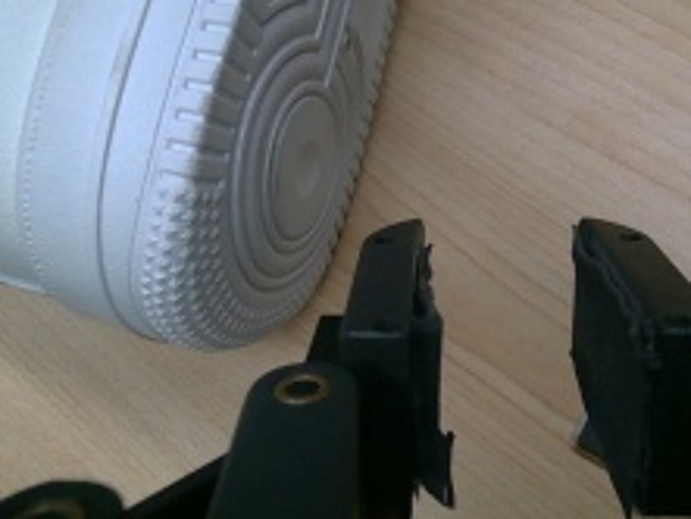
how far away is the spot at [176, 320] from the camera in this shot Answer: 5.3 inches
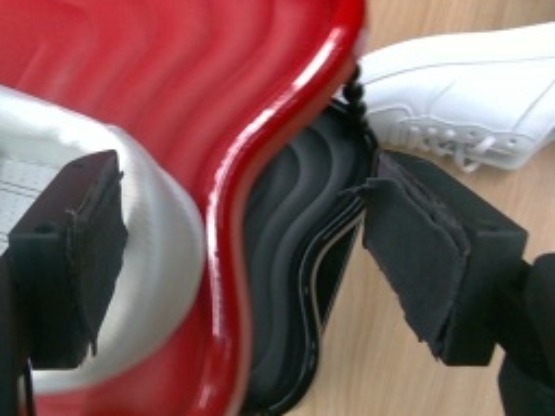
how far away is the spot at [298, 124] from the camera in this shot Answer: 8.5 inches
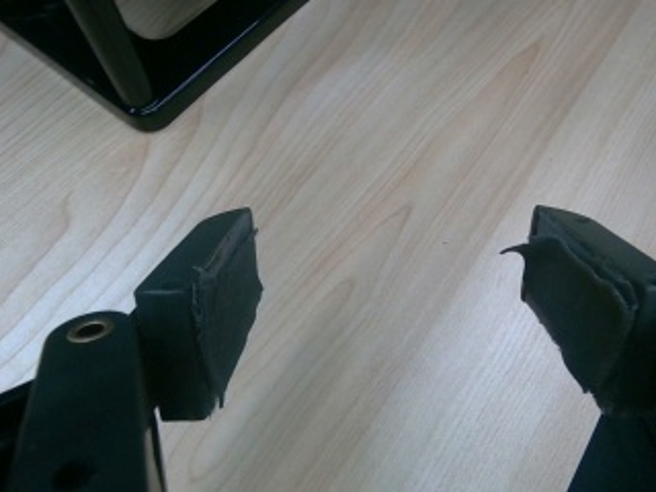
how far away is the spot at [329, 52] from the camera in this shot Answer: 10.1 inches
